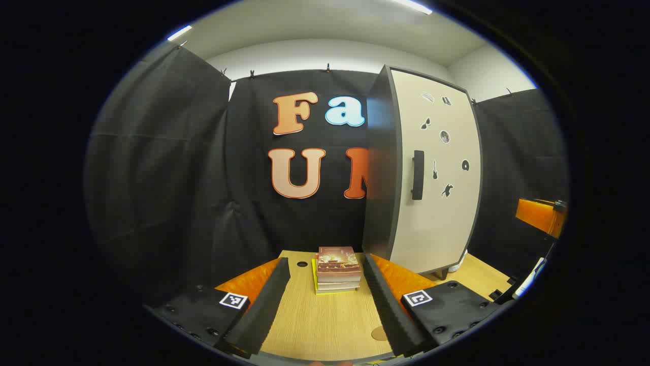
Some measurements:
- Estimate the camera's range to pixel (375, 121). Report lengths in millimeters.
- 610 millimeters
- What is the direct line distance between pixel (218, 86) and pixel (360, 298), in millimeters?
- 1496 millimeters
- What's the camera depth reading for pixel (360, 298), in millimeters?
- 498 millimeters
